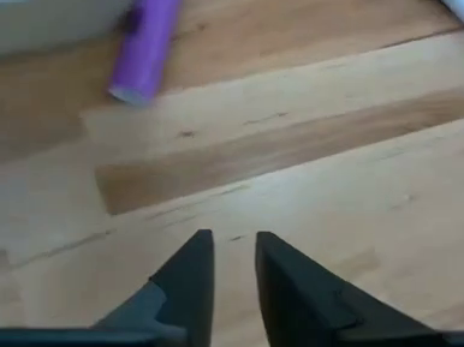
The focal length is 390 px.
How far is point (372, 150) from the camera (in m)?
0.188
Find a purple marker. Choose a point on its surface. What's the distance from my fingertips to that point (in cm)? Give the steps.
Where the fingertips would meet: pixel (240, 251), depth ≈ 11.0 cm
Purple marker: pixel (136, 79), depth ≈ 15.5 cm
Forward = object depth - fingertip depth = 15.5 - 11.0 = 4.5 cm
Right of the fingertips ≈ -3.7 cm
Down from the fingertips ≈ -6.0 cm
Distance = √(forward² + right² + down²) = √(4.5² + (-3.7)² + (-6.0)²) = 8.4 cm
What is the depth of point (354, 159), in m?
0.186
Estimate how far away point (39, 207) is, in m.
0.154
